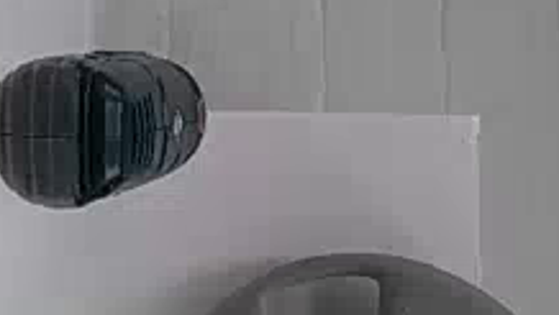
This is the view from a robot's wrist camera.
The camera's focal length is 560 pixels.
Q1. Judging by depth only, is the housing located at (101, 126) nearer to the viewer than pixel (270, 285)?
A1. yep

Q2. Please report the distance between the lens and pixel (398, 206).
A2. 44.4 cm

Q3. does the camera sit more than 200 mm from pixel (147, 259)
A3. yep

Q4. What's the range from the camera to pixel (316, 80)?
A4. 105.0 cm

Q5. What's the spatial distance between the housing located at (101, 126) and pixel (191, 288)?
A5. 29.2 cm

